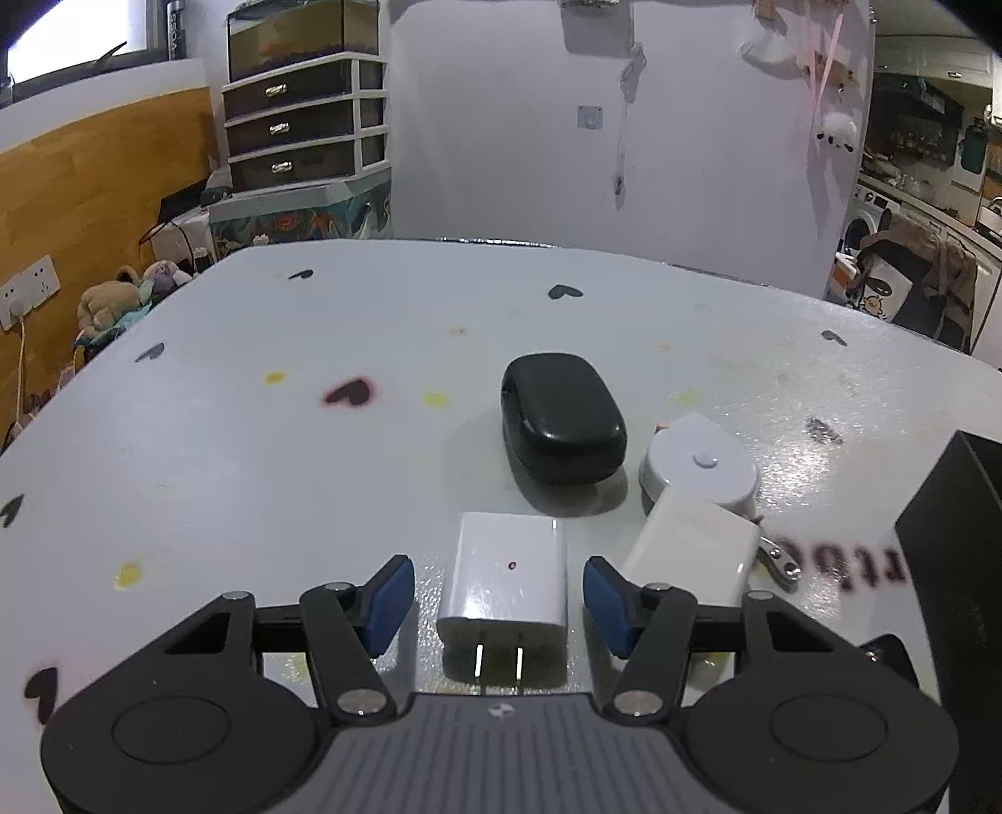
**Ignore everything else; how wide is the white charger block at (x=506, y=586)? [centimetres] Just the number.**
3.8

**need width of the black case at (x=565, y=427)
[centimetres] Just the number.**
5.2

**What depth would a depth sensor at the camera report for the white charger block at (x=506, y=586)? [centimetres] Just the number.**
14.2

